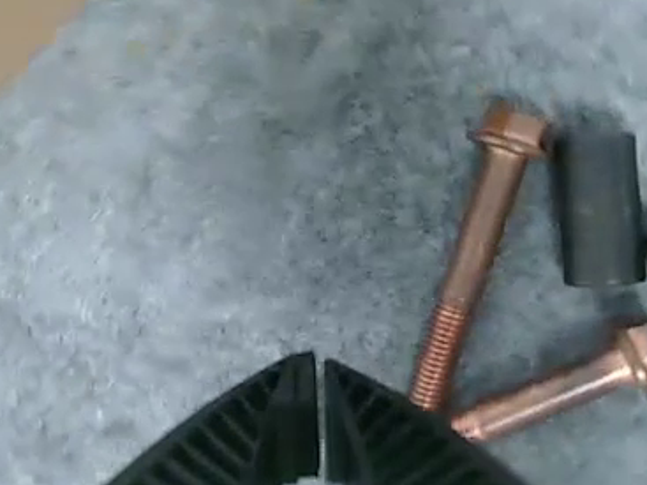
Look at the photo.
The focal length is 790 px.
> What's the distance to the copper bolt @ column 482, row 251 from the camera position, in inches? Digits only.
7.2
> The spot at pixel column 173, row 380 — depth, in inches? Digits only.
8.2
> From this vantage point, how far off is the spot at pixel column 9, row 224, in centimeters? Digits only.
22.0
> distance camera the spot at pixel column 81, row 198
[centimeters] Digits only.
21.5
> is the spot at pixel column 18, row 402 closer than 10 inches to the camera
yep
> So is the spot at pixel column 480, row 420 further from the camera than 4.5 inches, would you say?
yep
